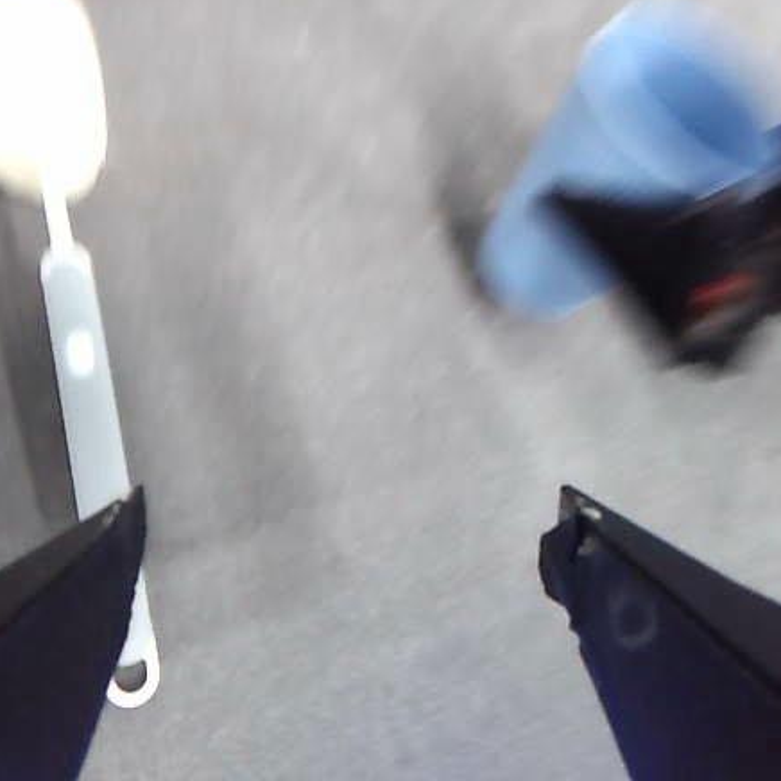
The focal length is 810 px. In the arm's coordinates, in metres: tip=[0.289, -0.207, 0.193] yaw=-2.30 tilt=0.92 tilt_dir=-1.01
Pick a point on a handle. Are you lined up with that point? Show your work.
Handle: at (99, 472)
Where the gripper would land if lowered straight down: (169, 675)
Offset right in the image ~ -0.035 m
Offset up in the image ~ 0.066 m
Image right, in the arm's axes = (cos(yaw), sin(yaw)) = (cos(-2.30), sin(-2.30)) = (-0.666, -0.746)
Image up, in the arm's axes = (-sin(yaw), cos(yaw)) = (0.746, -0.666)
Move = offset right * image right + offset up * image up = -0.035 * (-0.666, -0.746) + 0.066 * (0.746, -0.666) = (0.073, -0.018) m
Target = tip + move = (0.289, -0.207) + (0.073, -0.018) = (0.362, -0.225) m
Distance to move = sqrt(0.073**2 + (-0.018)**2) = 0.075 m
Lined up (within 0.02 m)? 0.075 >= 0.02, so no
